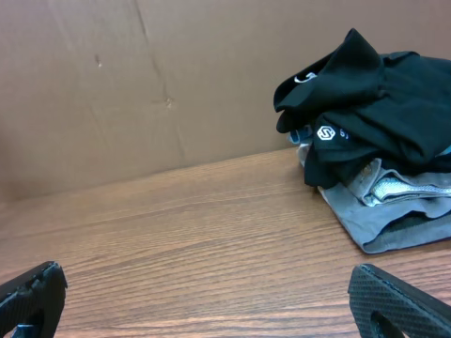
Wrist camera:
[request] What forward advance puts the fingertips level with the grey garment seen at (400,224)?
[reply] About 19.9 cm.
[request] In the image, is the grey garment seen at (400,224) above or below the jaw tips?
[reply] Above.
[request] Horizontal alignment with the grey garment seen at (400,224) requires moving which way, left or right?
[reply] Right.
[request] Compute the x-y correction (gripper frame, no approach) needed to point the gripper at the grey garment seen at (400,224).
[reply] 20.6 cm right; 11.9 cm down.
